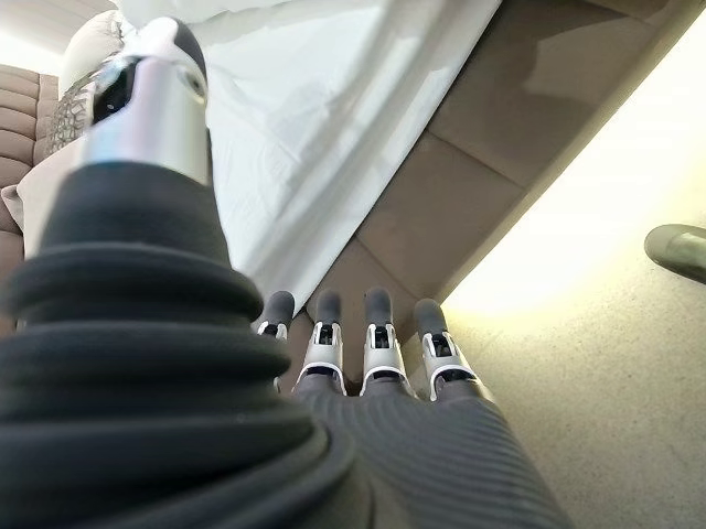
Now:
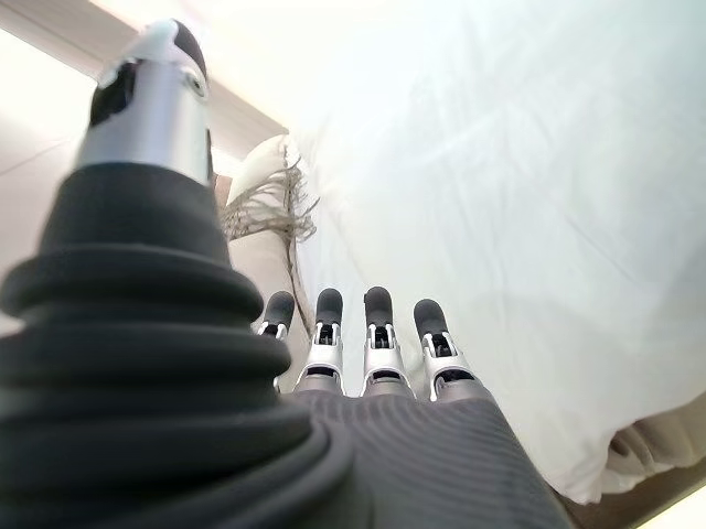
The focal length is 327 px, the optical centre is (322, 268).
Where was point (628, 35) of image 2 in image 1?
out of view
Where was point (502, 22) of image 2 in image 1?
out of view
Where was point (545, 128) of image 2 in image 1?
out of view
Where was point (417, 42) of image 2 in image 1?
out of view
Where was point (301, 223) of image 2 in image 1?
hidden
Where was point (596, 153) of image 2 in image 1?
out of view
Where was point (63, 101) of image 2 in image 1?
out of view
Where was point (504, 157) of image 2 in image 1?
out of view
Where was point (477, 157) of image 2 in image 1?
out of view
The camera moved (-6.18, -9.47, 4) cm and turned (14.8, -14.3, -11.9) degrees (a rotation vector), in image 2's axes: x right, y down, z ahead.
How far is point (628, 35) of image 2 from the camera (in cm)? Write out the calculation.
Match in image 1: out of view, so can't triangulate
Estimated depth ≈ 28.7 cm
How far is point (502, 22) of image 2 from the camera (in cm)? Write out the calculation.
Match in image 1: out of view, so can't triangulate
Estimated depth ≈ 37.8 cm
